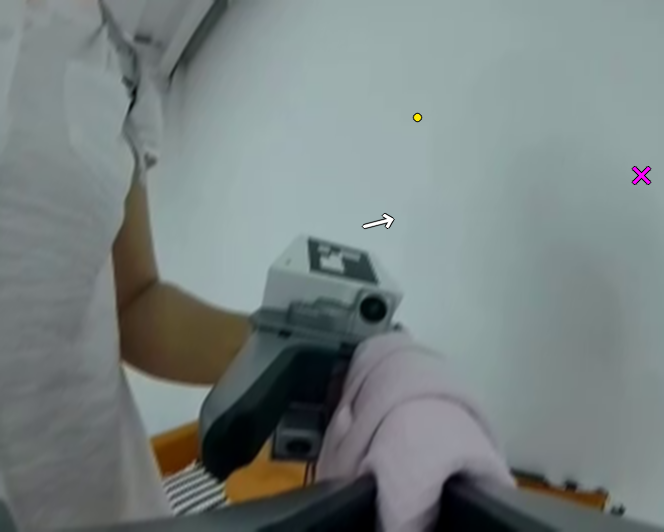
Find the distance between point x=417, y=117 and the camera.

26.0 inches

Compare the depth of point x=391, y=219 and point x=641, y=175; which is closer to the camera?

Point x=641, y=175

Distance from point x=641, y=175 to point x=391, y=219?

20.3 inches

